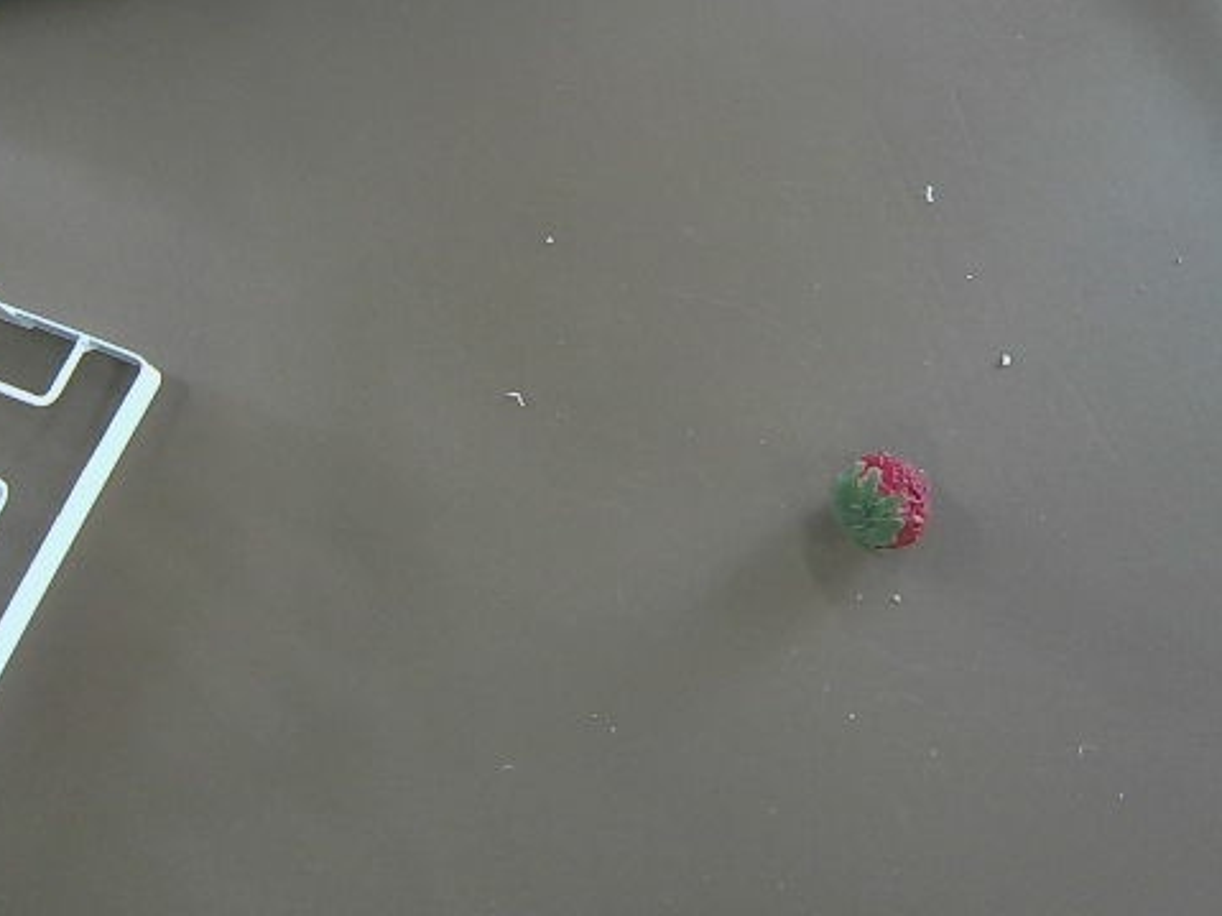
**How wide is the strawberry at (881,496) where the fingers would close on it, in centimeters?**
3.0 centimeters

